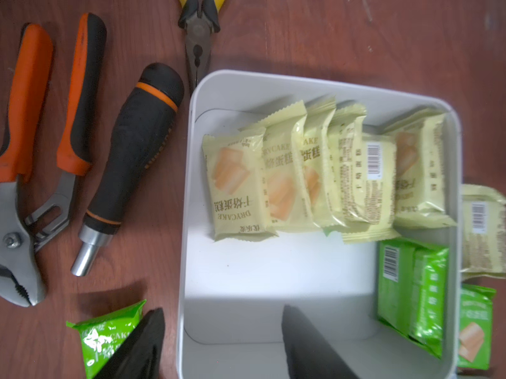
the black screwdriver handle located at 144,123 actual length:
0.120 m
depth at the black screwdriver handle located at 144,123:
0.146 m
